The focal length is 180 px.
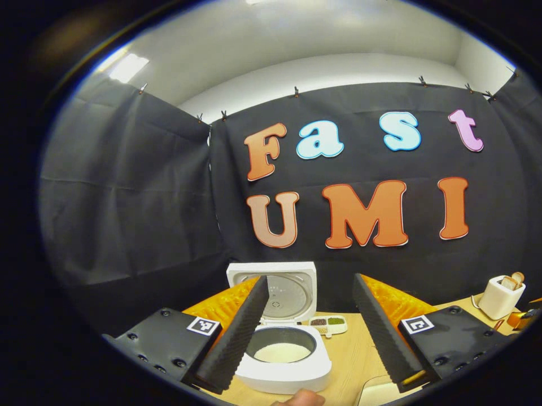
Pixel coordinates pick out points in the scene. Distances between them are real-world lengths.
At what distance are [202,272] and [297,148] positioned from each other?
88.0cm

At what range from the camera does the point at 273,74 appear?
1.089 m

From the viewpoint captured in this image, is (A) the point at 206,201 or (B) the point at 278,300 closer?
(B) the point at 278,300

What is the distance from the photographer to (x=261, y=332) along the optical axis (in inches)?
16.37

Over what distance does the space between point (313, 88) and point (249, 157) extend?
655mm

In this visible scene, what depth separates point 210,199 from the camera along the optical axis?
109.9 cm

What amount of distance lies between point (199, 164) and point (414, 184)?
46.42 inches

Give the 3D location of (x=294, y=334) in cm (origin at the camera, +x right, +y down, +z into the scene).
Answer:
(4.4, 45.3, 40.8)

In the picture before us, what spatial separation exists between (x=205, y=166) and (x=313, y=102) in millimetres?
803

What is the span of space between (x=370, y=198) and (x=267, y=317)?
61.9 centimetres

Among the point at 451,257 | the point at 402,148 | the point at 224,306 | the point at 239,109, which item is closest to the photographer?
the point at 224,306

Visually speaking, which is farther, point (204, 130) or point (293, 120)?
point (204, 130)

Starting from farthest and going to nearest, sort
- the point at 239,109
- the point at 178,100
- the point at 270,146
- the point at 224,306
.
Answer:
the point at 178,100, the point at 239,109, the point at 270,146, the point at 224,306

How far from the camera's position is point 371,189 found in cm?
63.9

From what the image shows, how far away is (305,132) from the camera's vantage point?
0.835 m

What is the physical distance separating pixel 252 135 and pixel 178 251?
831 mm

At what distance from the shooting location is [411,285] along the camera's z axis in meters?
0.493

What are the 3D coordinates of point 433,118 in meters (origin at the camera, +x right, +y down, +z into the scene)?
(0.714, -0.461, 0.480)

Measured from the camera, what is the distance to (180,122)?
0.963 meters

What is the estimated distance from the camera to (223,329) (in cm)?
7.2

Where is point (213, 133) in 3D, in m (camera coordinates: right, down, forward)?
(-0.455, -0.580, 1.219)

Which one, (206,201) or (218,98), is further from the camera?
(218,98)

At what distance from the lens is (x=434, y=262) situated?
1.462ft
